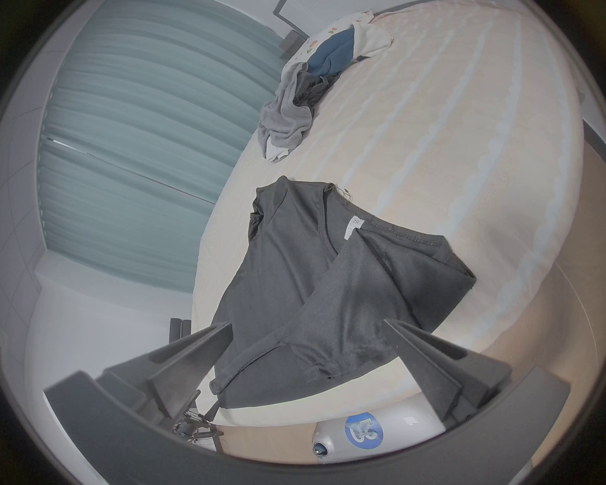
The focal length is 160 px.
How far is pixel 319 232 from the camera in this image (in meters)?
0.235

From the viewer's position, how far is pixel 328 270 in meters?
0.197

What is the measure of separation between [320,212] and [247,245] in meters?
0.261

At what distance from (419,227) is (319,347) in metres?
0.165

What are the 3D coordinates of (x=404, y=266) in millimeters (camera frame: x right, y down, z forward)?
(92, 21, 132)

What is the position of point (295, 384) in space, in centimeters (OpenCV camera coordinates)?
(-1.0, 18.6, 17.5)

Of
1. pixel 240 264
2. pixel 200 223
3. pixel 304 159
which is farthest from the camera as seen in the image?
pixel 200 223

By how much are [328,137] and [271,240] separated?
0.788ft

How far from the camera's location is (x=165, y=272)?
1837 millimetres

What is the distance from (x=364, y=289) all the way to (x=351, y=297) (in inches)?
0.66

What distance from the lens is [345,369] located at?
138mm

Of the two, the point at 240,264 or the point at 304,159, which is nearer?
the point at 304,159

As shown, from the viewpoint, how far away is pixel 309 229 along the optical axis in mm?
250

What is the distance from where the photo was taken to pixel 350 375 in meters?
0.132

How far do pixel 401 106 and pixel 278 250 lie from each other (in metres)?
0.314

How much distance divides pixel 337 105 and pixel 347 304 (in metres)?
0.409

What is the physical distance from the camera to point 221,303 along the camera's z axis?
0.461 meters

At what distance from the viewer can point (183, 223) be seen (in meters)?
1.552

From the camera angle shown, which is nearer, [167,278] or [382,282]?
[382,282]

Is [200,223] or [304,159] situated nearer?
[304,159]

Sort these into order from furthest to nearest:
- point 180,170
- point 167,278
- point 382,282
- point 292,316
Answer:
point 167,278, point 180,170, point 292,316, point 382,282

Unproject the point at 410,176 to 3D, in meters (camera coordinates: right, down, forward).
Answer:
(0.119, -0.073, 0.153)

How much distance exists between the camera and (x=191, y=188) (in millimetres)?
1374
